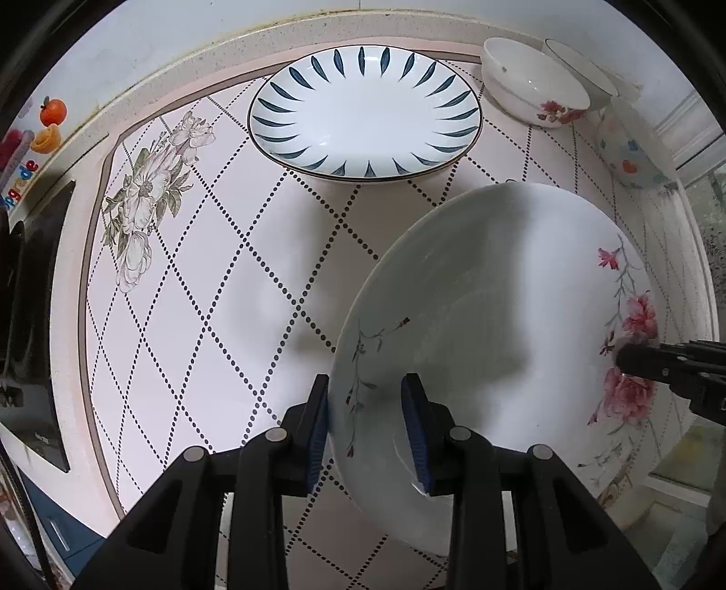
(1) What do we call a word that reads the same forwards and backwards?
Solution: A word that reads the same in both directions is called a palindrome.
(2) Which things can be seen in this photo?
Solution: There are plates, bowls, black gripper parts and a patterned surface with a printed flower design.
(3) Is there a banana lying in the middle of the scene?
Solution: No, there isn't.
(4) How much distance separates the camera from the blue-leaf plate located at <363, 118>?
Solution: Its depth is about 22.2 centimetres.
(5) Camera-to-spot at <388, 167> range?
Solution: Its depth is about 20.4 centimetres.
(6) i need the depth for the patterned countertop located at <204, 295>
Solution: It's 19.5 centimetres away.
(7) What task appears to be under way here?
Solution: Handling dishes with grippers
